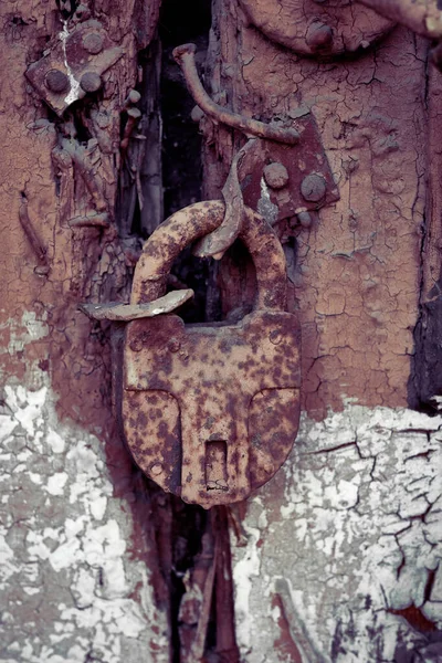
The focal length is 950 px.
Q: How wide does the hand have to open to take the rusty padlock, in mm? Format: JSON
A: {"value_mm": 65}
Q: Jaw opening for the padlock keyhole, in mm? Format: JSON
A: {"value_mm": 8}
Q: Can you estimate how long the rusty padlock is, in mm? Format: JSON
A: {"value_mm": 114}
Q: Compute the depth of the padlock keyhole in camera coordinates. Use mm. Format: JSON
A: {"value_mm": 358}
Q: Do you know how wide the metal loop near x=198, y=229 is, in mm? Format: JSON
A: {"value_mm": 52}
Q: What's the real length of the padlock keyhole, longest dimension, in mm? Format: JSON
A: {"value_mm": 19}
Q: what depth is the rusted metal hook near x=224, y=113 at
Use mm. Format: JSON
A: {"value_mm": 369}
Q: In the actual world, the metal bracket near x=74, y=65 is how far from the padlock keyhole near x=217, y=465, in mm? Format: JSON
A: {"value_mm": 169}
